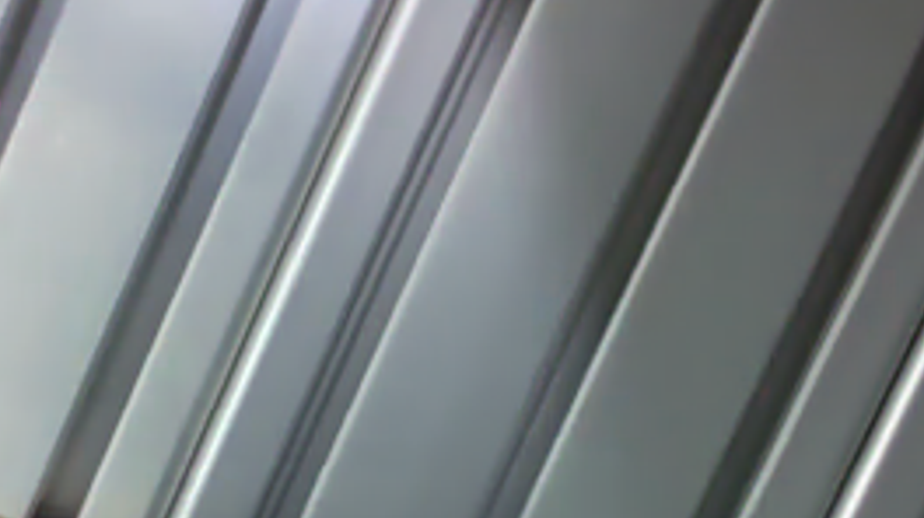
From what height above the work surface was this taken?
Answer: It's 30.4 centimeters up.
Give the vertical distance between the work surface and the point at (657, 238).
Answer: Its height is 0.0 centimeters.
